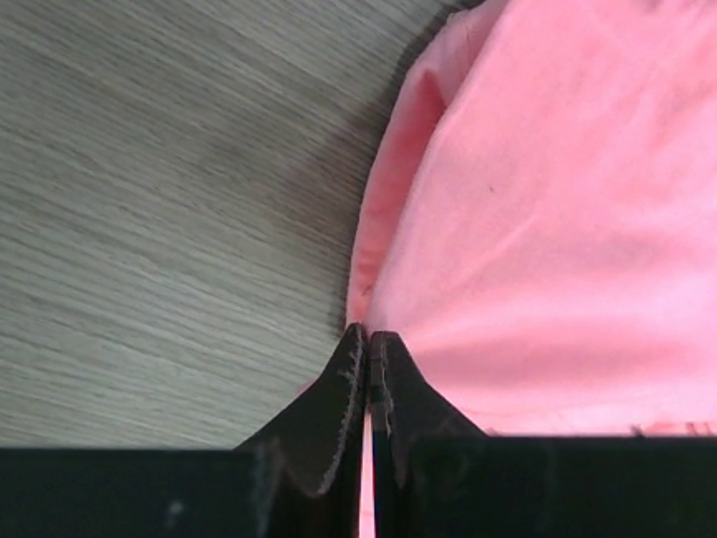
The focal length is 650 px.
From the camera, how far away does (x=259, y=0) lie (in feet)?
0.58

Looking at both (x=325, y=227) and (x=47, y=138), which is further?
(x=325, y=227)

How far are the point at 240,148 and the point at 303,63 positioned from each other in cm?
3.0

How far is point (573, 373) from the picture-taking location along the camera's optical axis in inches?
9.50

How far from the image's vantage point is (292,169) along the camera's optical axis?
19.8 centimetres

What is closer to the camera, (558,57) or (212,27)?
(212,27)

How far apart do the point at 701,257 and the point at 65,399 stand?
9.18 inches

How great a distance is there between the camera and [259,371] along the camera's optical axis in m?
0.22

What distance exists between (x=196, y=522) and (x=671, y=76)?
0.23 metres

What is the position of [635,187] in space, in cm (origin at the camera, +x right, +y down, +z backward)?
(9.9, -2.9, -22.8)

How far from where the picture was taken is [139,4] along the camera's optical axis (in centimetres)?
16.8

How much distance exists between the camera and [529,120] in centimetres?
20.6

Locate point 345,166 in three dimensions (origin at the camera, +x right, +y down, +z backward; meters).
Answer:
(-0.004, -0.032, -0.202)

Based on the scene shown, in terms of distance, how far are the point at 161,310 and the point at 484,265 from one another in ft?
0.35

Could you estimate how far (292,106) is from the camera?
190mm

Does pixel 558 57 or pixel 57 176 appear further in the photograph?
pixel 558 57

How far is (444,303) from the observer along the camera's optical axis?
0.22 metres

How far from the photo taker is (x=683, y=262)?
24.4cm

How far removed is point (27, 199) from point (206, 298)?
0.190ft

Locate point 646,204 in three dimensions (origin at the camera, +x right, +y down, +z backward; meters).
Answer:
(0.105, -0.024, -0.231)

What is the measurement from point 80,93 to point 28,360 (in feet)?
0.27
